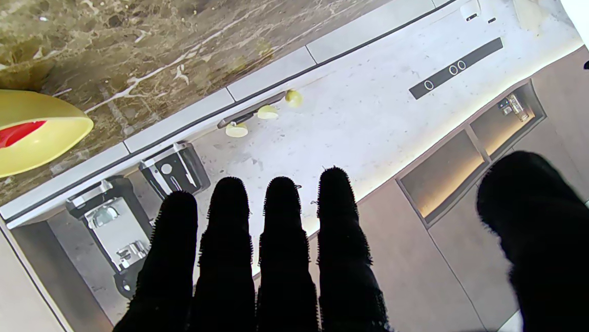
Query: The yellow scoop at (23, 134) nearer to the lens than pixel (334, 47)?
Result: Yes.
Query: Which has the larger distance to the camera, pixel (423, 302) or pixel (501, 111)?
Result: pixel (501, 111)
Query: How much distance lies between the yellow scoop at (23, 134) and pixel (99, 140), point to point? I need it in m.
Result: 0.20
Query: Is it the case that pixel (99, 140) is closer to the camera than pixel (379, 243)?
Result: Yes.
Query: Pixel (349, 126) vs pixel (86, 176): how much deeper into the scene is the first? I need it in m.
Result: 0.18
